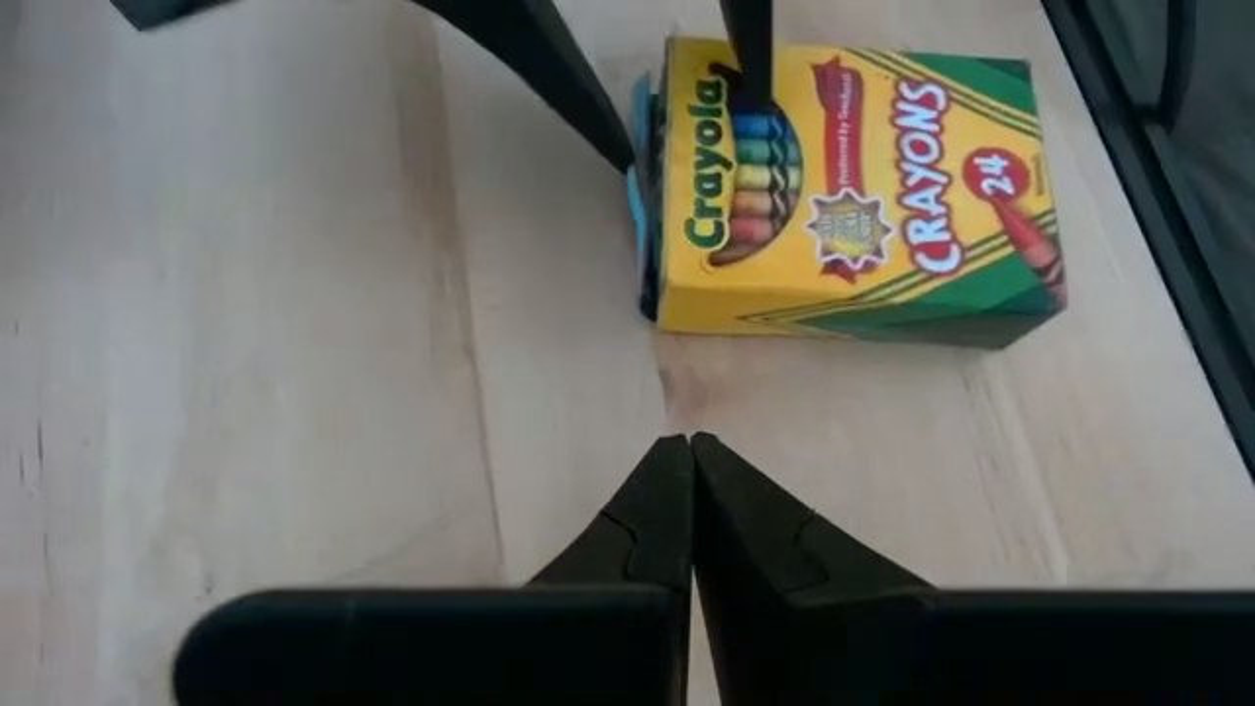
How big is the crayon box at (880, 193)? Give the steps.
True span ≈ 10.6 cm
Endpoints: (630, 182), (1051, 202)
Span in the image = √((1051 − 630)² + (202 − 182)²) = 421 px
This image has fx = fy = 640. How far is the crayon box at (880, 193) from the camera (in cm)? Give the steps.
Depth = focal length × true span ÷ span in the image = 640 × 10.6 ÷ 421 = 16.1 cm
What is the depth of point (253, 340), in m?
0.163
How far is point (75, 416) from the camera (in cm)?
15.6
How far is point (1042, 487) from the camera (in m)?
0.162
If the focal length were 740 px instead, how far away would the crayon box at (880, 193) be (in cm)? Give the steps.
Depth = focal length × true span ÷ span in the image = 740 × 10.6 ÷ 421 = 18.6 cm
